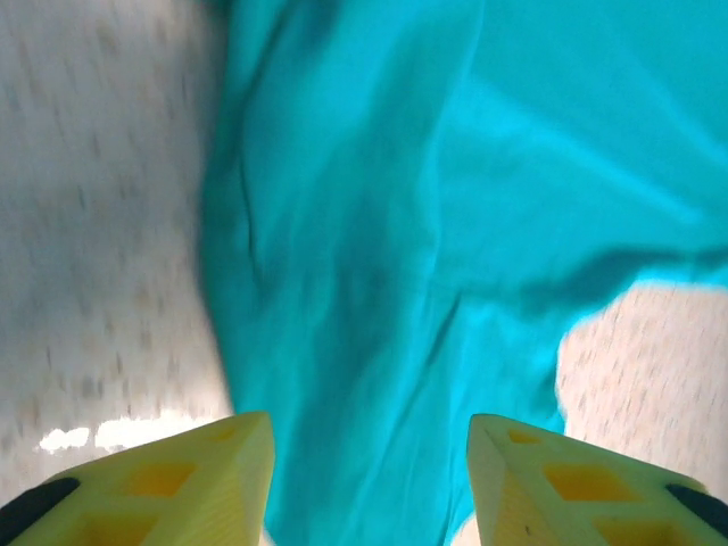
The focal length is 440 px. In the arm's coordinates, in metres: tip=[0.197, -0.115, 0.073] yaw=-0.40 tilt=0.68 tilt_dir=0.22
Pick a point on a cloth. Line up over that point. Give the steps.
Cloth: at (375, 284)
Going straight down, the gripper lands at: (271, 364)
Error right in the picture ≈ 0.040 m
Error up in the picture ≈ 0.023 m
Picture right, in the arm's axes = (cos(yaw), sin(yaw)) = (cos(-0.40), sin(-0.40)) = (0.921, -0.389)
Picture up, in the arm's axes = (-sin(yaw), cos(yaw)) = (0.389, 0.921)
Move = error right × picture right + error up × picture up = 0.040 × (0.921, -0.389) + 0.023 × (0.389, 0.921) = (0.046, 0.006) m
New position = tip + move = (0.197, -0.115) + (0.046, 0.006) = (0.243, -0.109) m
Length of the move = √(0.046² + 0.006²) = 0.046 m
Lined up already (within 0.02 m)? 0.046 ≥ 0.02, so no
